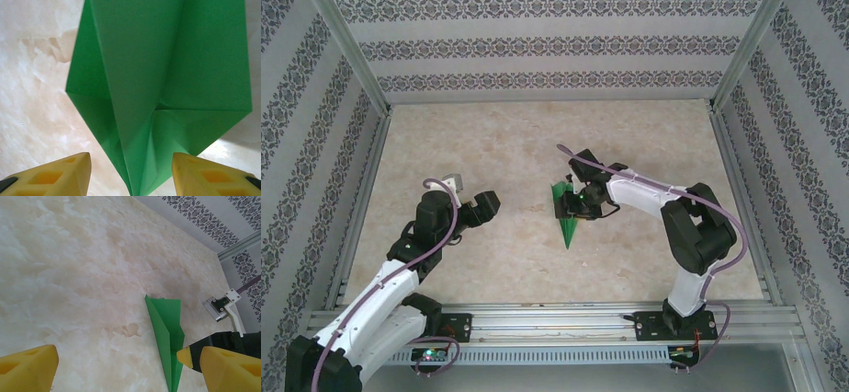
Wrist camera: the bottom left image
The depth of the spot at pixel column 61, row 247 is 27.9 centimeters.
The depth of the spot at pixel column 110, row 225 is 38.2 centimeters.
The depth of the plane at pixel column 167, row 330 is 29.8 centimeters.
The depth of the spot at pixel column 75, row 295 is 26.1 centimeters.
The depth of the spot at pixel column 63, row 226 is 29.8 centimeters.
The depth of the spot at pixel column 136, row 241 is 42.0 centimeters.
